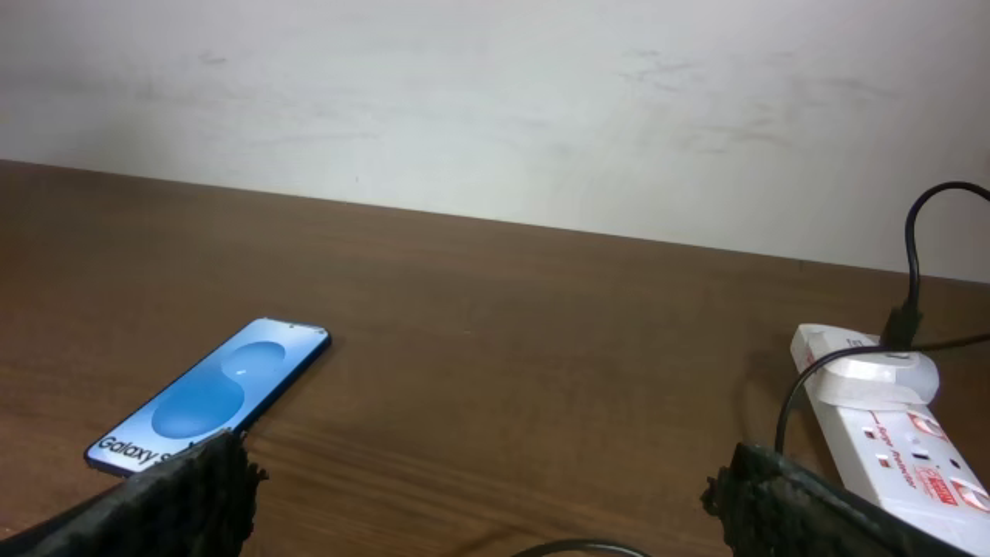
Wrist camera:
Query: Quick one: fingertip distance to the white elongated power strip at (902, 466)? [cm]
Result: 30.5 cm from the fingertips.
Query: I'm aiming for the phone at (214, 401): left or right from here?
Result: Left, as far as I can tell.
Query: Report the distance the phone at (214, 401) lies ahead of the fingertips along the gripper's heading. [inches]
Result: It's 7.8 in.
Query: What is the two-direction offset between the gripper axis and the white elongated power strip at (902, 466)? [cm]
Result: Move the gripper 23.1 cm to the right and 14.2 cm down.
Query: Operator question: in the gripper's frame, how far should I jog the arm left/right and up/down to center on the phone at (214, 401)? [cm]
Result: The in-plane displacement from the gripper axis to the phone at (214, 401) amounts to 18.7 cm to the left and 14.4 cm down.
